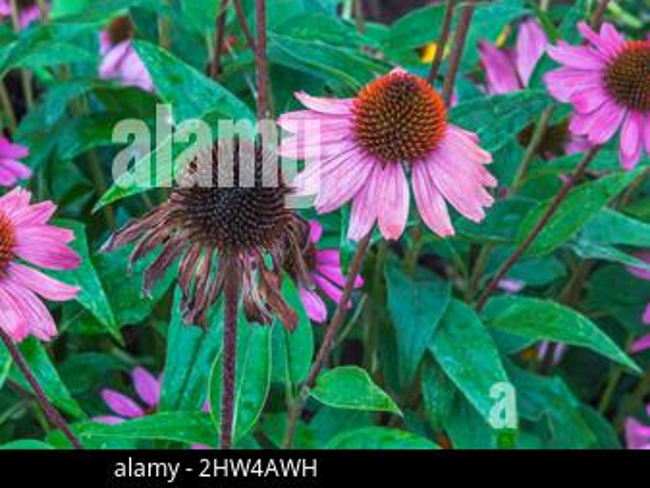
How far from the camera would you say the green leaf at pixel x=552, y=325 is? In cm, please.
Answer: 77.5
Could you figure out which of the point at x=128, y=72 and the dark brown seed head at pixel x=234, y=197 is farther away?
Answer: point at x=128, y=72
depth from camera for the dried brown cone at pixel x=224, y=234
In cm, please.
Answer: 64.7
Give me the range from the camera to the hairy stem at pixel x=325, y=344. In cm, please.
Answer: 70.3
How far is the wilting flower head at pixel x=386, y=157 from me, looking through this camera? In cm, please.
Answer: 67.2
